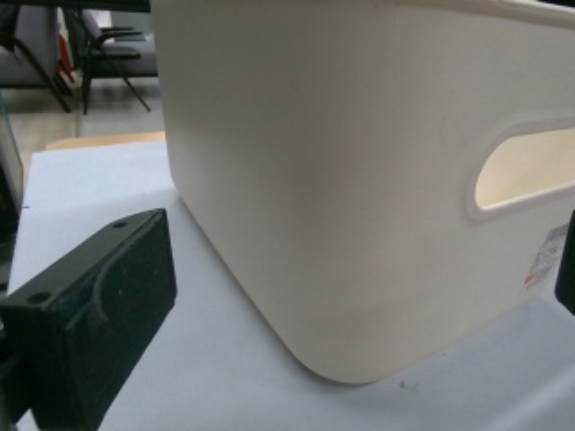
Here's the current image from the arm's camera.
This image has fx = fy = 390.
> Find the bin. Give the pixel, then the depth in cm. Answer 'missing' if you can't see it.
[374, 180], 11.2 cm
